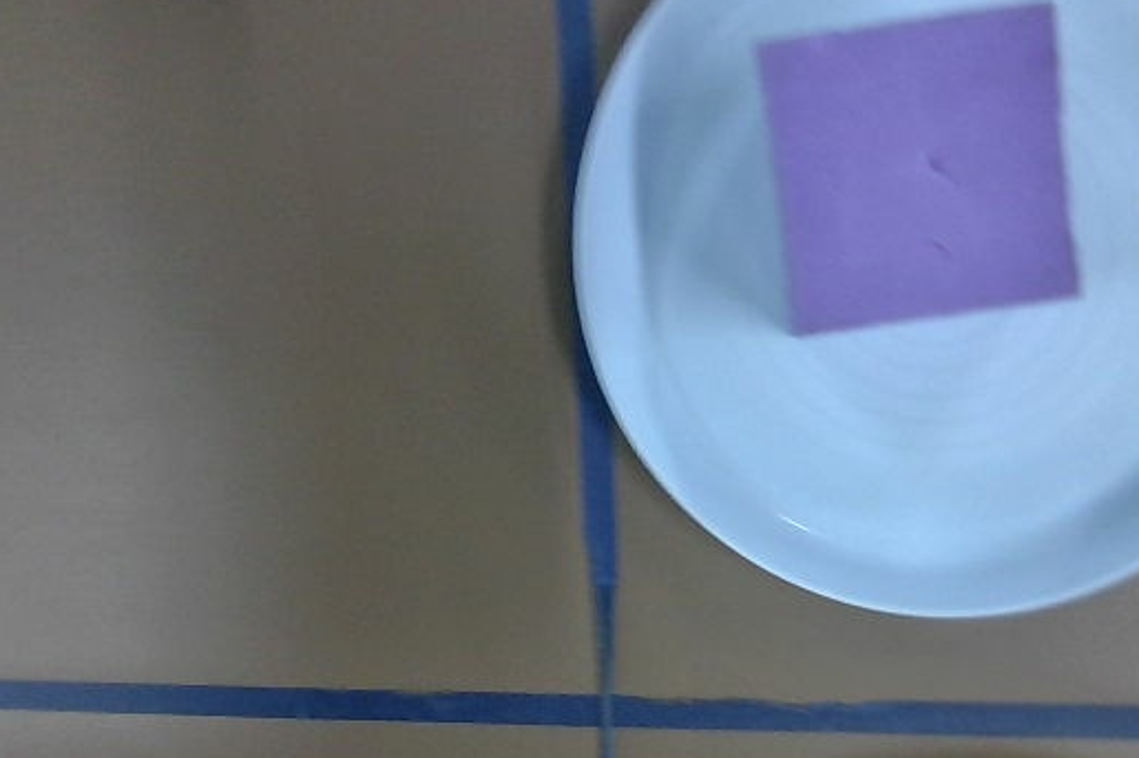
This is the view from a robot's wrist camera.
Question: distance from camera to the purple block at column 914, row 129?
Answer: About 26.7 cm

Question: Set the gripper width for the purple block at column 914, row 129: how wide is it?
Answer: About 7.3 cm

